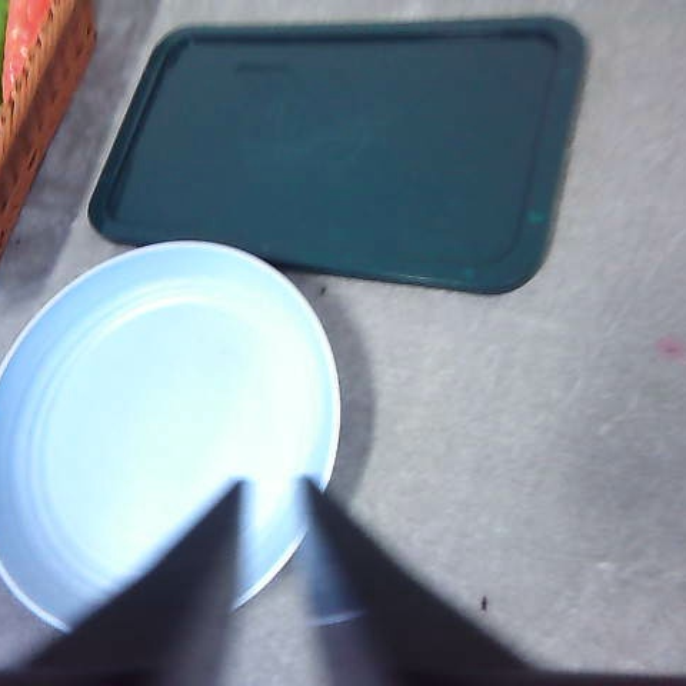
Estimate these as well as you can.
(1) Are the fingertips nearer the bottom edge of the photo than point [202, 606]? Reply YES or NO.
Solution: NO
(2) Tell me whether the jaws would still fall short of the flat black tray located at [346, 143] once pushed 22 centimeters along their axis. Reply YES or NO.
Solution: YES
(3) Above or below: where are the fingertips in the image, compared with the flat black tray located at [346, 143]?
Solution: below
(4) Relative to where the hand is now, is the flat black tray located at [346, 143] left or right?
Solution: right
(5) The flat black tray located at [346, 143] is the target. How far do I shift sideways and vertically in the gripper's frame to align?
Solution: 4.2 centimeters to the right and 4.4 centimeters up
